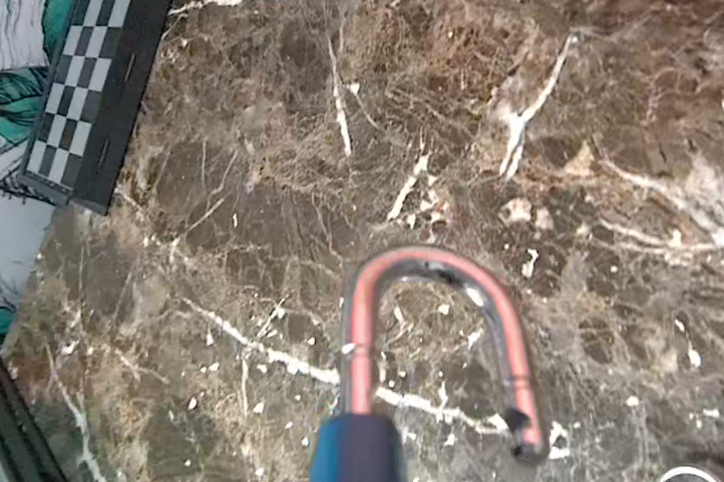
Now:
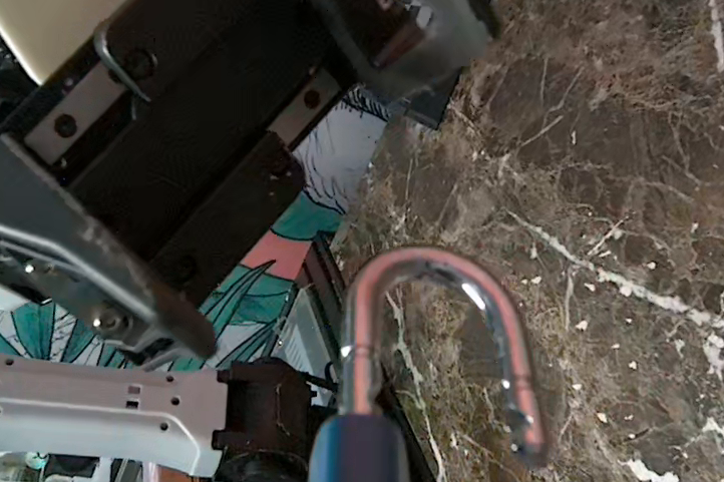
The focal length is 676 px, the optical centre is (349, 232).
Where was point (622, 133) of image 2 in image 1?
[275, 215]
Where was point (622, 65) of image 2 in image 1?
[270, 149]
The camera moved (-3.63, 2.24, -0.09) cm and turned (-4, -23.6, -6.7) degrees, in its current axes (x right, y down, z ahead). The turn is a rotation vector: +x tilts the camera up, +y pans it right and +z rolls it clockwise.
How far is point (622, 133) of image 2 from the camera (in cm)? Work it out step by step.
Match in image 1: (275, 215)
Lens distortion: small
Without the rotation = (275, 215) rotated by (4, 23.6, 6.7) degrees = (566, 173)
Parallax in x = 566 − 622 = -56 px
Pixels from centre = 566 − 349 = 217 px
Depth = (focal length × move right − pixels from centre × move ahead) / parallax = (676 × (-3.63) − 217 × (-0.09)) / (-56) = (-2453.88 − (-19.53)) / (-56) = -2434.35 / (-56) = 43.5 cm
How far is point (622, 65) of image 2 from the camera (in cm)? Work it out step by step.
Match in image 1: (270, 149)
Lens distortion: small, but non-square pixels can throw off triangulation
Depth by eye ≈ 44.3 cm
